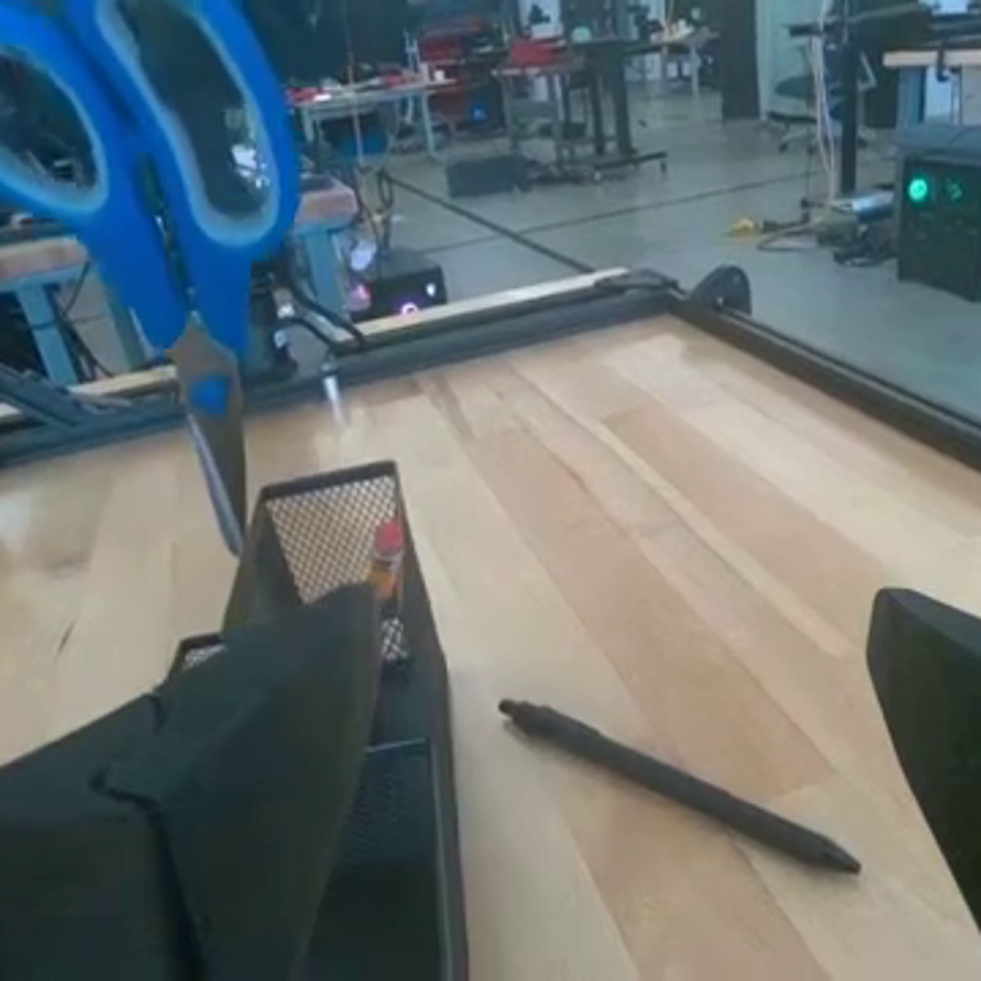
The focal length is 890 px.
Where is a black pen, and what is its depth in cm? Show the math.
Pixel: (540, 720)
Opposite edges: (503, 704), (860, 871)
Span in the image = sqrt((860 - 503)^2 + (871 - 704)^2) = 394 px
Physical span: about 14.6 cm
Depth = focal length * physical span / span in the image = 890 * 14.6 / 394 = 33.0 cm
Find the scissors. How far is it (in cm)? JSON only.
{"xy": [148, 69], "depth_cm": 19.6}
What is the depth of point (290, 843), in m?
0.076
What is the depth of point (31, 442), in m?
0.699
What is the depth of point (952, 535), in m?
0.437
